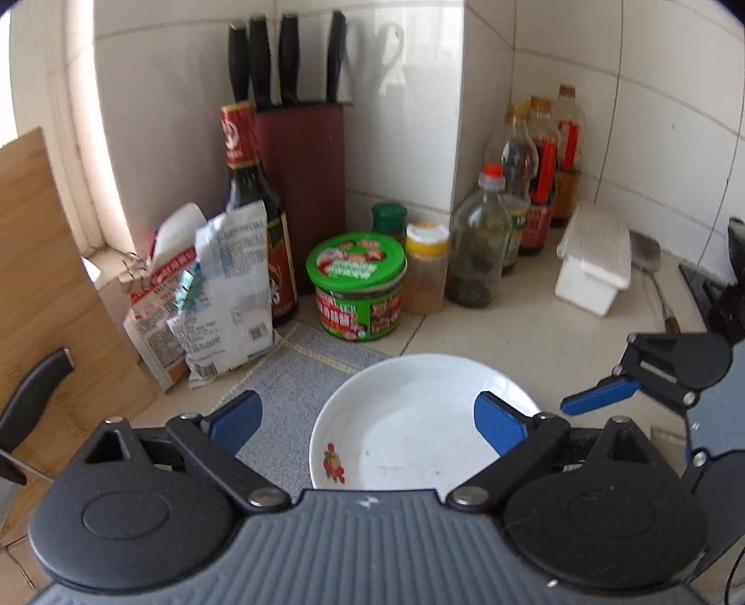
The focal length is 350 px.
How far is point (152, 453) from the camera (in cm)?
8.3
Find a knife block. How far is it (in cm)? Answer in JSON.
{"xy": [301, 141], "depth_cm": 33.4}
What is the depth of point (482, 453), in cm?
25.5
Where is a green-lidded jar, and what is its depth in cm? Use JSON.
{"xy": [355, 272], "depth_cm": 34.4}
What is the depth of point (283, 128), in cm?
31.3
